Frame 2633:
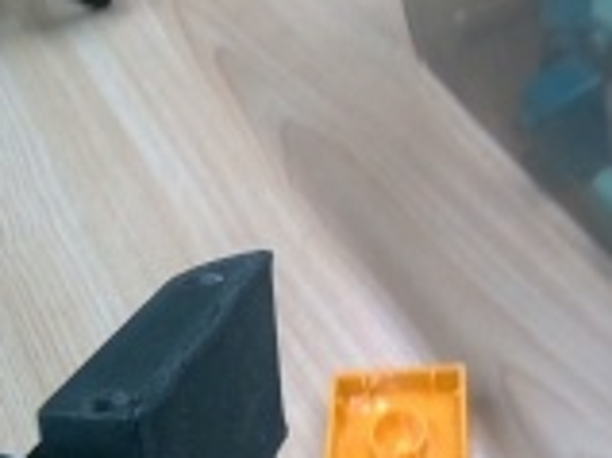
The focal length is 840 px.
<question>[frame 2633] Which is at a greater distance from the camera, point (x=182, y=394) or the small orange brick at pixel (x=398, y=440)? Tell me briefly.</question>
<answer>the small orange brick at pixel (x=398, y=440)</answer>
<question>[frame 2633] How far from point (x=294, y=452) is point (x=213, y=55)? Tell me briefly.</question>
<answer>roughly 0.182 m</answer>
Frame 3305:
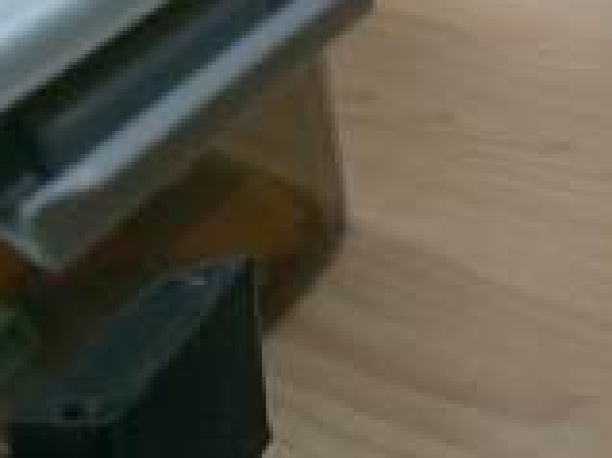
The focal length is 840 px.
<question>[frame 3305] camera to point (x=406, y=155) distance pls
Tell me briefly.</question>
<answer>Close to 0.308 m.</answer>
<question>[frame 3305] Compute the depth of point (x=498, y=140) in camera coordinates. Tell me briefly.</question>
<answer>I'd say 0.301 m.</answer>
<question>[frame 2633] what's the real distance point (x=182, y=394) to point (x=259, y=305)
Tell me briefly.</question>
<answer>The distance is about 0.021 m.</answer>
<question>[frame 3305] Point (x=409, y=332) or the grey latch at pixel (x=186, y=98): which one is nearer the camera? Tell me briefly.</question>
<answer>The grey latch at pixel (x=186, y=98) is in front.</answer>
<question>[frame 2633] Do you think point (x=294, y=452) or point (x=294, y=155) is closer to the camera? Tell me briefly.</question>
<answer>The nearer one is point (x=294, y=452).</answer>
